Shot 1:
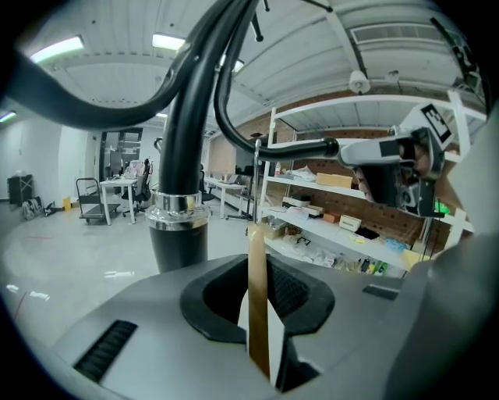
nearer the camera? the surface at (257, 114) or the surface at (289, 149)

the surface at (289, 149)

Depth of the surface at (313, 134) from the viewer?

approx. 5.2 ft

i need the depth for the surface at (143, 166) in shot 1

approx. 6.0 ft

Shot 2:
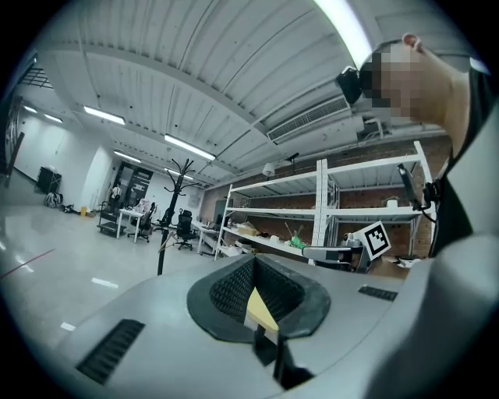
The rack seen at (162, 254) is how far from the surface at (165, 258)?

approx. 6.1 ft

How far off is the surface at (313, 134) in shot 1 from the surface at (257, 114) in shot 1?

approx. 5.4 ft

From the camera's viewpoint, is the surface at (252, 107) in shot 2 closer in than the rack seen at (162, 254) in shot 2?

no

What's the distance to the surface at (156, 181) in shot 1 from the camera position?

approx. 6.7 ft

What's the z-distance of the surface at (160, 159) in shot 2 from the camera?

approx. 13.3 ft

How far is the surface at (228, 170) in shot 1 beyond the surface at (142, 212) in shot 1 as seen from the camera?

approx. 5.1 ft

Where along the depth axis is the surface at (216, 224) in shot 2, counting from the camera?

approx. 12.0 ft

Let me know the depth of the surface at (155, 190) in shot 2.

approx. 16.3 ft

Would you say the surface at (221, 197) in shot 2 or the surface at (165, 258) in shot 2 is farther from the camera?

the surface at (221, 197) in shot 2

